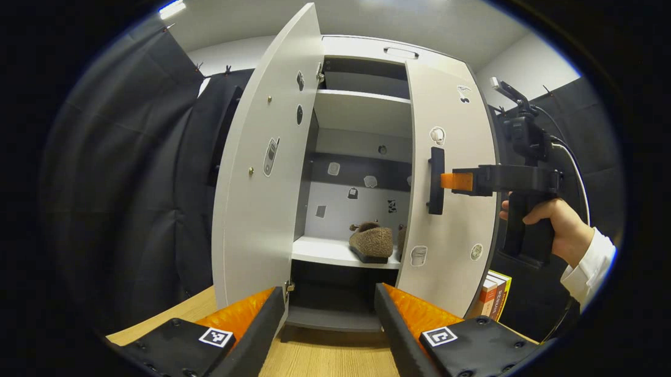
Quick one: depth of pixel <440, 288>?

The camera is 36.9 cm from pixel <440, 288>.

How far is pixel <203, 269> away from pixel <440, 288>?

Roughly 110.2 cm.

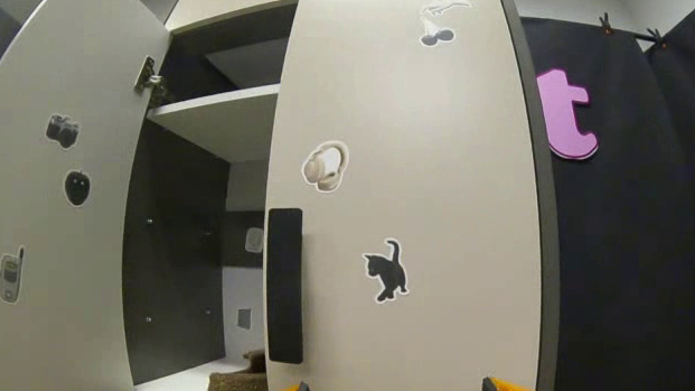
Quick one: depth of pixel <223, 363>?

The camera is 59.4 cm from pixel <223, 363>.

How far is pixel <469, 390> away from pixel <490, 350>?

Roughly 4.8 cm.

